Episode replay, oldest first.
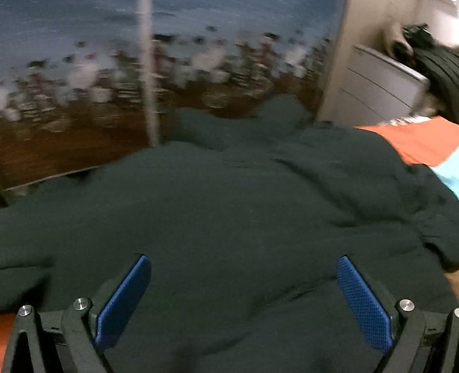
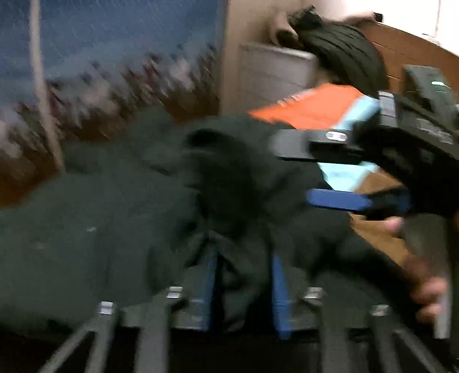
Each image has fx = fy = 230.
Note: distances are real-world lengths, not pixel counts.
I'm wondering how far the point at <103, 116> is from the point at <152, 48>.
Looks like 28.7 centimeters.

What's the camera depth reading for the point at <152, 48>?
About 65.6 centimeters.

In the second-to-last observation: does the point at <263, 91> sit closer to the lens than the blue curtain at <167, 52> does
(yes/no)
No.

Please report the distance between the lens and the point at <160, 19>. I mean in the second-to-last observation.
Maybe 46.5 centimeters.

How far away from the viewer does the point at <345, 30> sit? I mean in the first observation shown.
It's 75.4 centimeters away.

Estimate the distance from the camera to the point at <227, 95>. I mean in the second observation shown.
Close to 114.8 centimeters.

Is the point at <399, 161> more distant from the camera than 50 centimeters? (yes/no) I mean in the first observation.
No.

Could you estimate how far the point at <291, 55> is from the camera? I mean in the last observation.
84.7 centimeters.

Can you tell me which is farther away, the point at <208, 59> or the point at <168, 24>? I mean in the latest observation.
That would be the point at <208, 59>.

